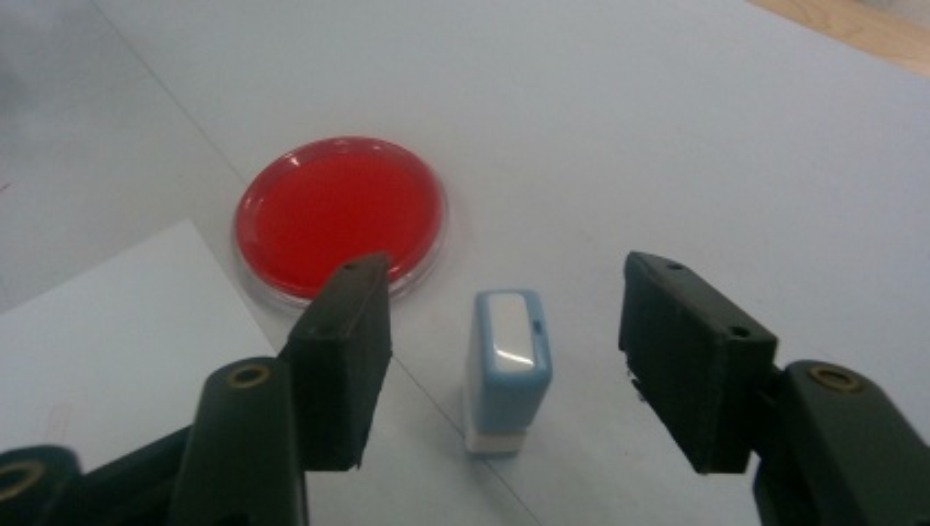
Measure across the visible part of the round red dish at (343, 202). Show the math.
Real span ~ 7.6 cm
Opposite edges: (235, 230), (444, 206)
Span in the image = sqrt((444 - 235)**2 + (230 - 206)**2) = 210 px
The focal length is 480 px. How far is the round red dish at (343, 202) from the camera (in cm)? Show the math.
Depth = focal length * real span / span in the image = 480 * 7.6 / 210 = 17.4 cm
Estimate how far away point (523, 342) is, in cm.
9.8
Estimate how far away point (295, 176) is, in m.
0.19
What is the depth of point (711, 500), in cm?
13.6
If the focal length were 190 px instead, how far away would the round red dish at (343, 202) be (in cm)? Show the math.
Depth = focal length * real span / span in the image = 190 * 7.6 / 210 = 6.9 cm
